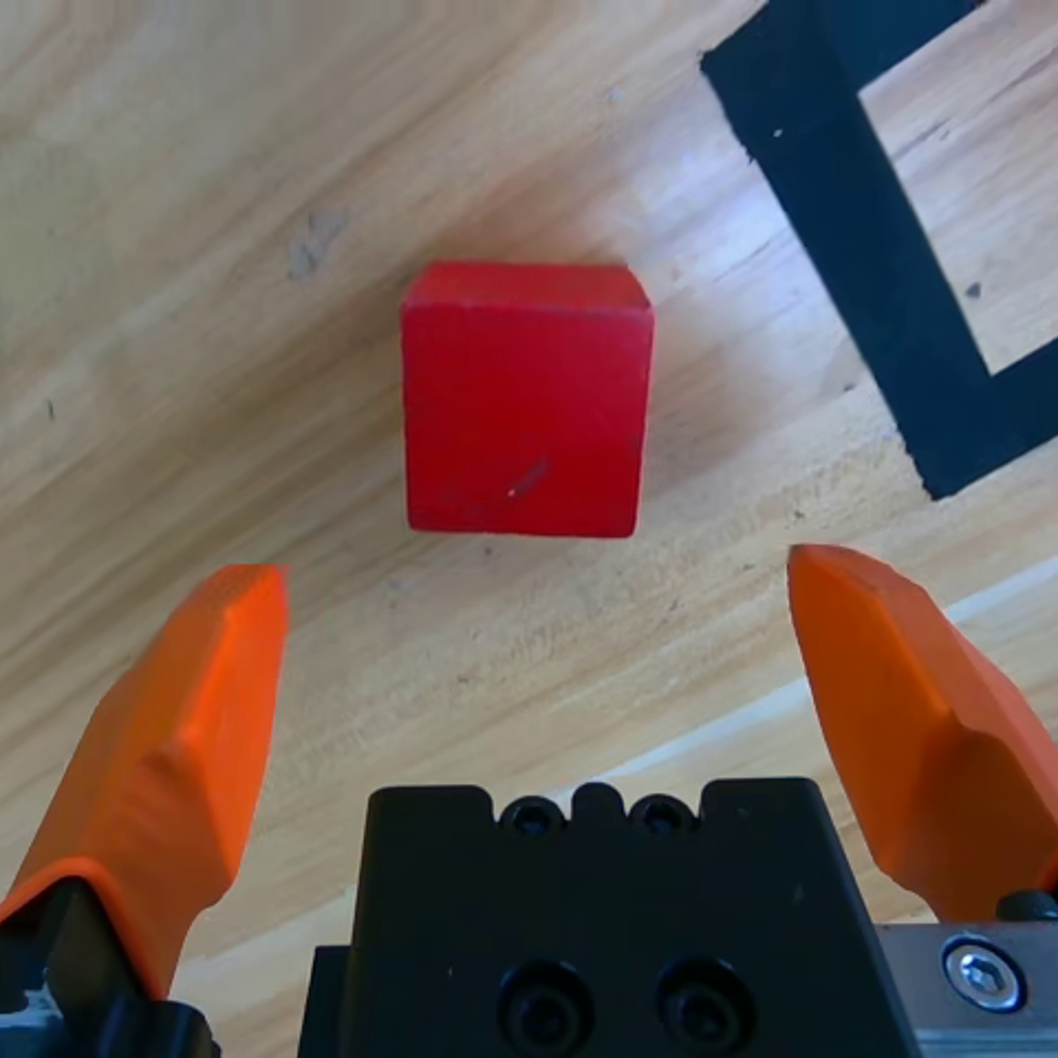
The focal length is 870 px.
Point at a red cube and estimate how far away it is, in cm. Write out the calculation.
Location: (527, 358)
Endpoints: (403, 395), (643, 403)
Size in the image = √((643 − 403)² + (403 − 395)²) = 240 px
True size ≈ 3.9 cm
Distance from the camera = focal length × true size ÷ size in the image = 870 × 3.9 ÷ 240 = 14.1 cm
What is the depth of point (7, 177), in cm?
16.8
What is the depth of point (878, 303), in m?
0.17
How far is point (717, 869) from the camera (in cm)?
7.2
